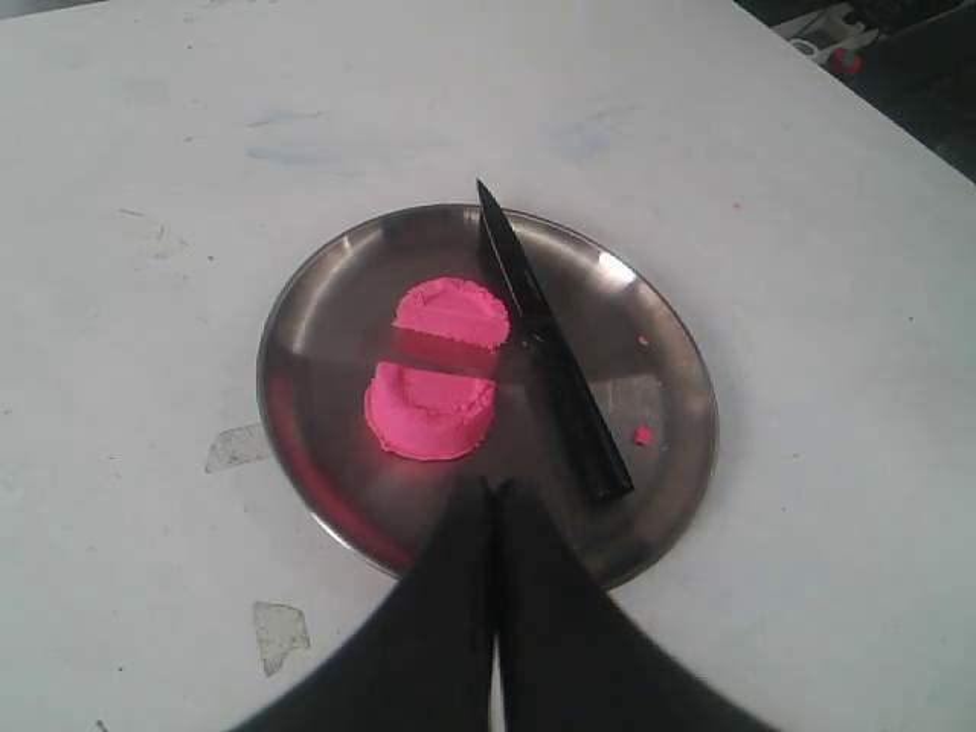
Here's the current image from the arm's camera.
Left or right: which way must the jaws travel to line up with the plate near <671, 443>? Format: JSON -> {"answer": "right"}
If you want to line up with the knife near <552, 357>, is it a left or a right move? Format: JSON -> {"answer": "right"}
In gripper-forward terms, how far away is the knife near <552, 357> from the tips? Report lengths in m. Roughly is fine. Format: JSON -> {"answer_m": 0.32}
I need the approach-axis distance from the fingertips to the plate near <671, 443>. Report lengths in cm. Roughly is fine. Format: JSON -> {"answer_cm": 28}
